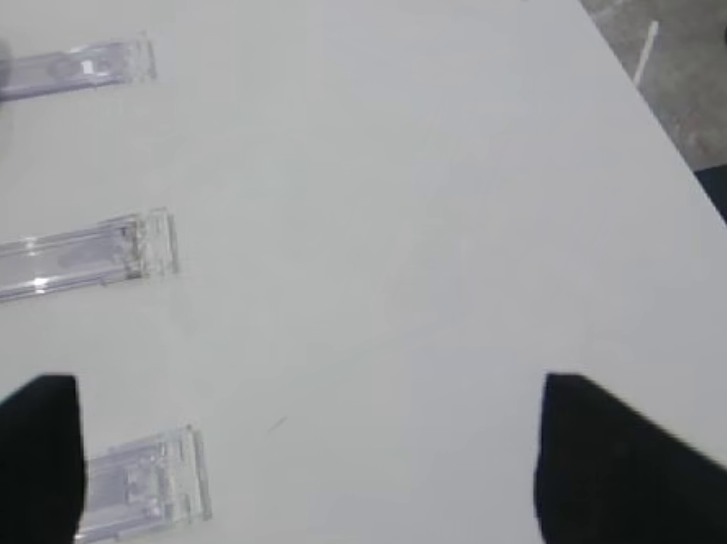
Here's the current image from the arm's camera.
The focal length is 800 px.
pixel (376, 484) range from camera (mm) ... 309
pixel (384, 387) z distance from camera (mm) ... 333
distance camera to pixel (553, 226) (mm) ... 391
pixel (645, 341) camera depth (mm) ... 357
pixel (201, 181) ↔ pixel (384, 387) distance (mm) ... 147
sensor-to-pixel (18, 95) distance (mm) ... 432
